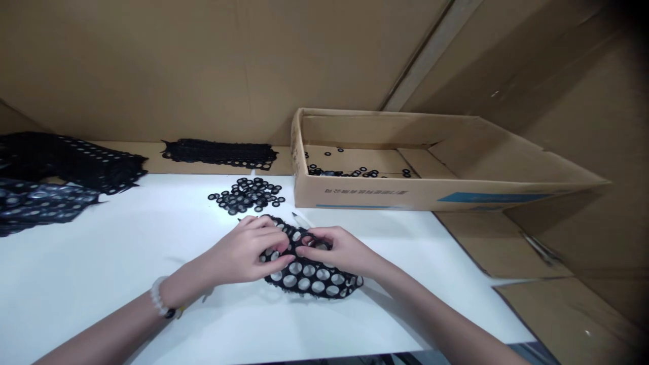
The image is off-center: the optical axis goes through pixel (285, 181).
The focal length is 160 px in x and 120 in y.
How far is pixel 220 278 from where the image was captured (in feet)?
0.619

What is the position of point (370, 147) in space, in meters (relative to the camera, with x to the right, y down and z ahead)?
(0.278, -0.148, 0.518)

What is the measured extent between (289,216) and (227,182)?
195 millimetres

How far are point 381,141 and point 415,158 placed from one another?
181 mm

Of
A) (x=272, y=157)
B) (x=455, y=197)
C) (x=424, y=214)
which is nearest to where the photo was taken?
(x=455, y=197)

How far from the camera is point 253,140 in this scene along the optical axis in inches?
20.33

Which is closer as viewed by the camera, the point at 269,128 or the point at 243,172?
the point at 243,172

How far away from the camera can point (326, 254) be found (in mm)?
207

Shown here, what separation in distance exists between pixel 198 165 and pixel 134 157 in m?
0.154

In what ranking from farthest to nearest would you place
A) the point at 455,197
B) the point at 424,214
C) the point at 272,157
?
1. the point at 272,157
2. the point at 424,214
3. the point at 455,197

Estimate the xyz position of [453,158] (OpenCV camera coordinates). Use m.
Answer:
(0.484, -0.088, 0.458)

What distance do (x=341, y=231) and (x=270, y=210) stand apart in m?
0.172

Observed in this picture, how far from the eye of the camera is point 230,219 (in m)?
0.333

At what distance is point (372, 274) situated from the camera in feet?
0.647

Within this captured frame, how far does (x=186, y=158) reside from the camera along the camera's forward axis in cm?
45.3

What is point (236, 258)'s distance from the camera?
19.5cm

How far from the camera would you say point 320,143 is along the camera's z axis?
506 millimetres

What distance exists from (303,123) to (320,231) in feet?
1.217

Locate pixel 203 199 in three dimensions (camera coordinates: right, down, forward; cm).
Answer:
(-18.7, 5.6, 36.0)

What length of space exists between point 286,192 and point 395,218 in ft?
0.846

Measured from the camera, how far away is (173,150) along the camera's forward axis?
461 millimetres

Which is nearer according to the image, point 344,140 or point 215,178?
point 215,178
